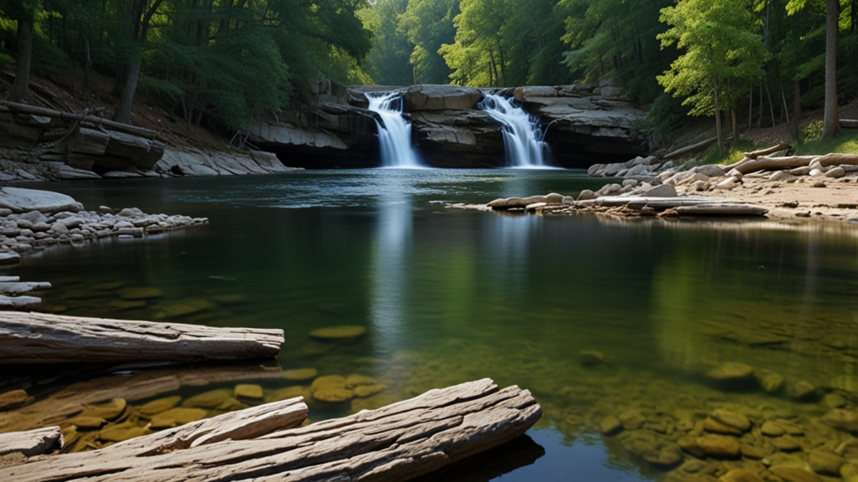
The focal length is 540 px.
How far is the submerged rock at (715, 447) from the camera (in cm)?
219.1
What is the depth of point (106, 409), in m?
2.486
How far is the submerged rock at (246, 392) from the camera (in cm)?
269.3
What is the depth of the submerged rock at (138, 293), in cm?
454.7
